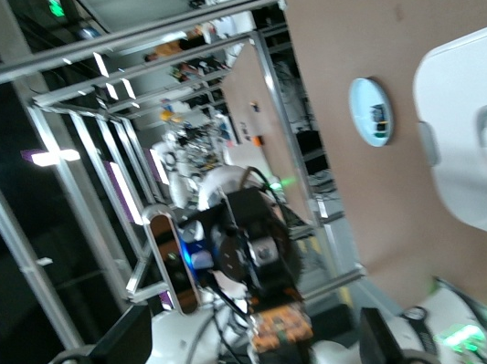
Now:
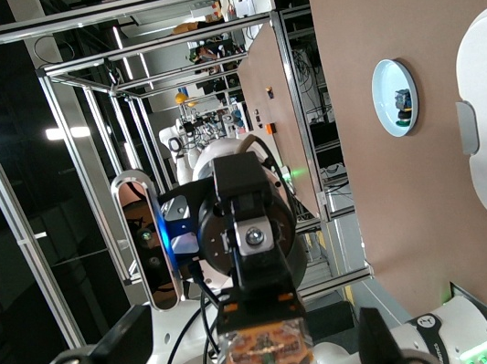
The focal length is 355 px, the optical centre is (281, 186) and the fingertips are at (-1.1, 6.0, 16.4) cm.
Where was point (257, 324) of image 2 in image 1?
[272, 309]
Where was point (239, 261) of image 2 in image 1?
[255, 269]
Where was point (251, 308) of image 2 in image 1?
[267, 301]
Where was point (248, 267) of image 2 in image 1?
[261, 273]
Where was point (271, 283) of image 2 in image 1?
[279, 282]
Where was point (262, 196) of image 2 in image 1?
[266, 221]
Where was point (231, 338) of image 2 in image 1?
[255, 319]
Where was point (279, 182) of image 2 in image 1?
[274, 202]
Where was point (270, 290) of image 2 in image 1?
[279, 288]
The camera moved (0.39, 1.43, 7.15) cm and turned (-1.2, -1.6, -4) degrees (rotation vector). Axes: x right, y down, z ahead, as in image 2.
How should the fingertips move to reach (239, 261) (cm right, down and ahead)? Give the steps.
Same point in image 1: (255, 269)
Lens distortion: small, but there's too little parallax to triangulate reliably
Depth ≈ 18.7 cm
Right of the camera = (x - centre x) · depth / focal length = (239 - 281) · 18.7 / 355 = -2.2 cm
Down from the camera = (y - centre y) · depth / focal length = (261 - 186) · 18.7 / 355 = 4.0 cm
From the fingertips = (right, down, depth) - fingertips = (-2.2, 4.0, 18.7) - (-1.1, 6.0, 16.4) = (-1.1, -2.0, 2.3) cm
Between the fingers? no
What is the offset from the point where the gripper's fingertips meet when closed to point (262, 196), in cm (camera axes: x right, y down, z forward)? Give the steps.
Same point in image 1: (266, 221)
Lens distortion: small, but there's too little parallax to triangulate reliably
Depth ≈ 20.3 cm
Right of the camera = (x - centre x) · depth / focal length = (262 - 281) · 20.3 / 355 = -1.1 cm
Down from the camera = (y - centre y) · depth / focal length = (196 - 186) · 20.3 / 355 = 0.6 cm
From the fingertips = (right, down, depth) - fingertips = (-1.1, 0.6, 20.3) - (-1.1, 6.0, 16.4) = (0.0, -5.4, 3.9) cm
Between the fingers? no
